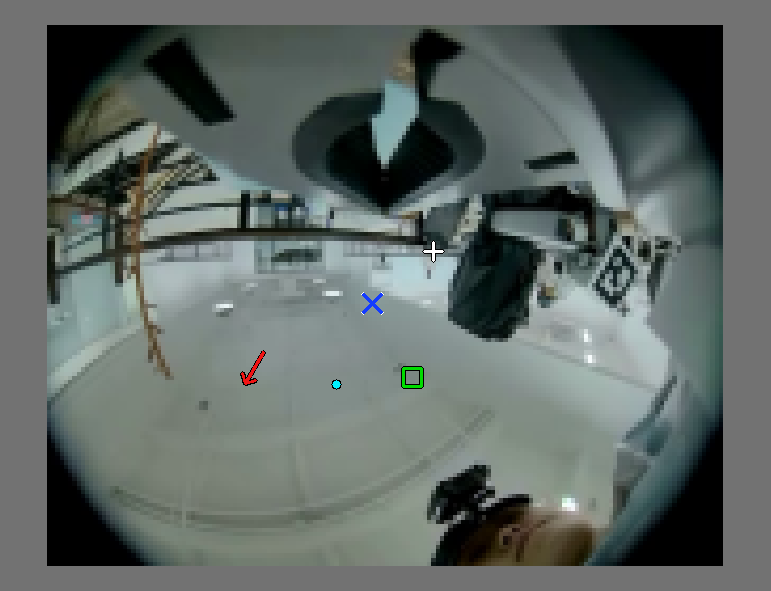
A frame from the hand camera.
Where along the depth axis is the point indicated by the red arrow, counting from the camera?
about 2.39 m
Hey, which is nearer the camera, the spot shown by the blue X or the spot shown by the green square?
the spot shown by the green square
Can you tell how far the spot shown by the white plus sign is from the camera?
about 1.35 m
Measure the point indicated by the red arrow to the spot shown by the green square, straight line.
about 3.56 m
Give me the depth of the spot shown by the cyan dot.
about 2.89 m
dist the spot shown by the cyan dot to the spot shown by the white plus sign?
about 3.01 m
